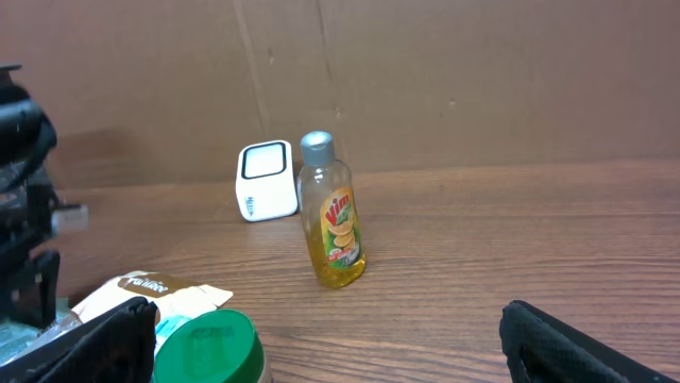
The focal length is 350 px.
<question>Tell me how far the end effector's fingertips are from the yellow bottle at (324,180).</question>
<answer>The gap is 24.0 centimetres.</answer>
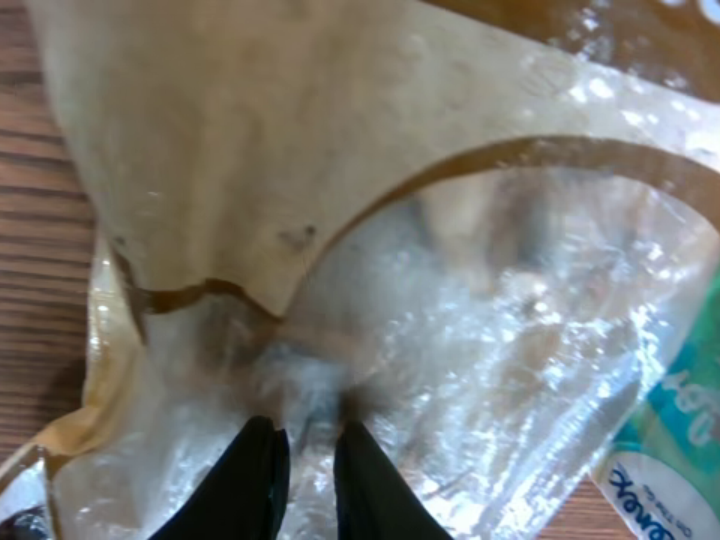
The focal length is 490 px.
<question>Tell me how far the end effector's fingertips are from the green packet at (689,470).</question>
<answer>The gap is 8.7 centimetres.</answer>
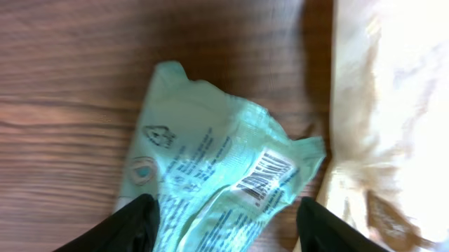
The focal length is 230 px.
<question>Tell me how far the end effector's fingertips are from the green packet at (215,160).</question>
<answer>The gap is 2.0 centimetres.</answer>
